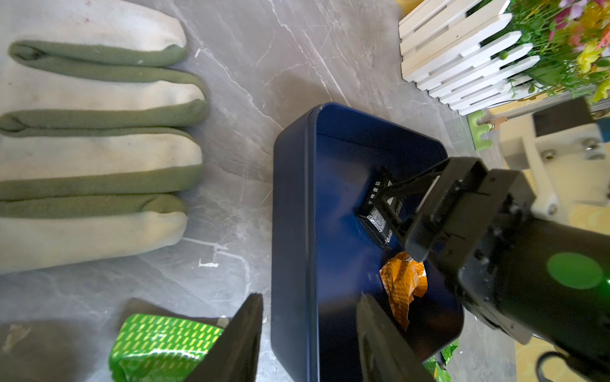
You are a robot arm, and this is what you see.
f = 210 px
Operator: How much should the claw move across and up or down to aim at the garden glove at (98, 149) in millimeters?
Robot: left: 116; up: 51
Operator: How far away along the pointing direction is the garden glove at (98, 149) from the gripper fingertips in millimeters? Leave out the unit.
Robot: 52
